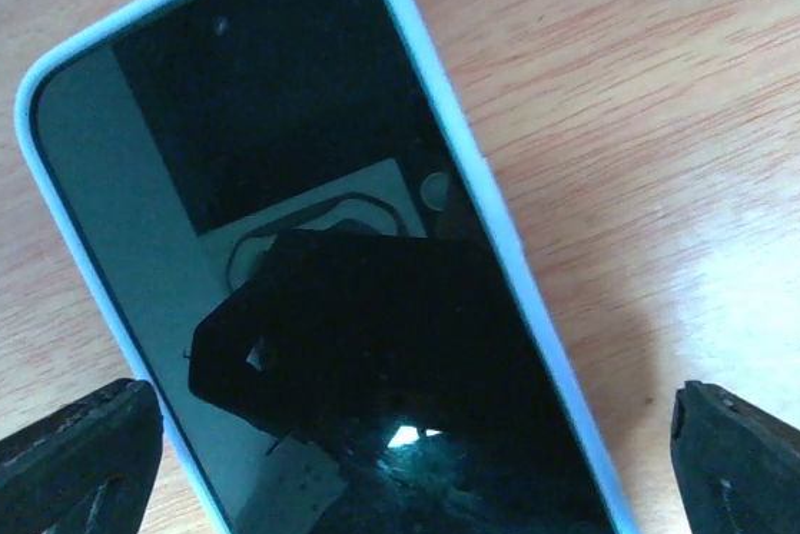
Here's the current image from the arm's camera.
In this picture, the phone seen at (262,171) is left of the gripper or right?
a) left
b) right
a
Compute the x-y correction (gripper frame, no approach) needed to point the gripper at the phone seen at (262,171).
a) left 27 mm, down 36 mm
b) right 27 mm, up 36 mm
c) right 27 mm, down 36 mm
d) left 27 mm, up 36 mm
d
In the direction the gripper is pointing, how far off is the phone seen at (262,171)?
20 mm
